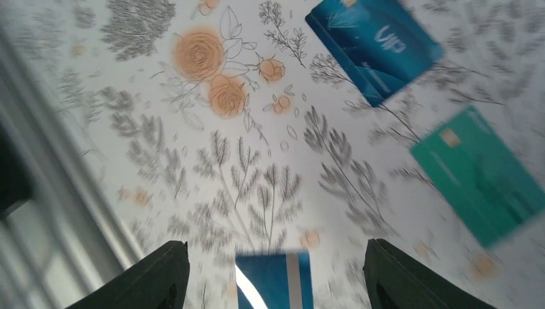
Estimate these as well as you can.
Is the list [the teal-green card at x=479, y=174, the blue plastic card at x=274, y=279] already sorted by image x from largest to smallest, with x growing rightward? Yes
Which half of the frame is the worse place to drop a tool that must not touch the teal-green card at x=479, y=174, left or right? Right
